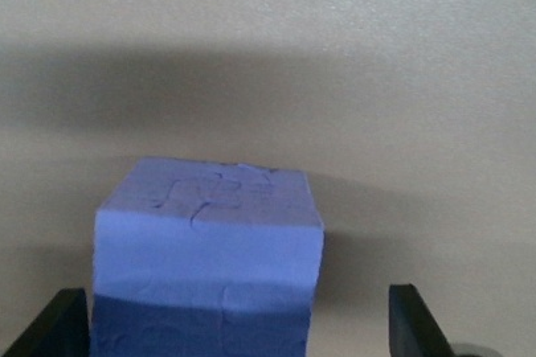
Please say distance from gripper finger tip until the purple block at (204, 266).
3.5 cm
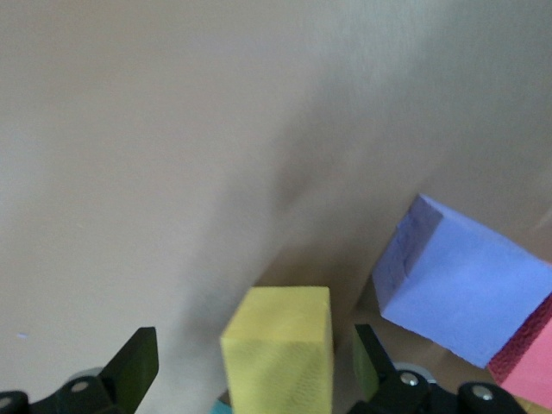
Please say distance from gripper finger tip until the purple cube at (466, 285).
10.4 cm
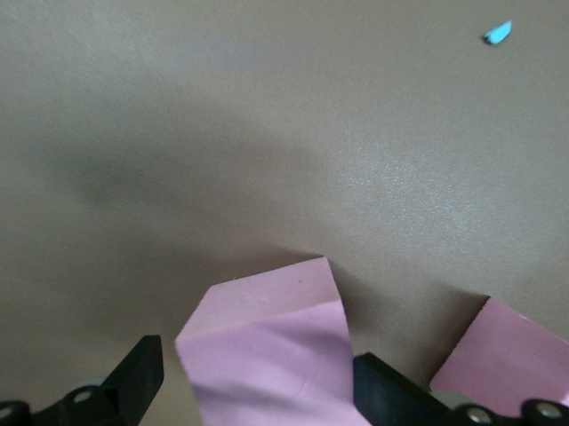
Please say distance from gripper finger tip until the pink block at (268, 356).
4.5 cm
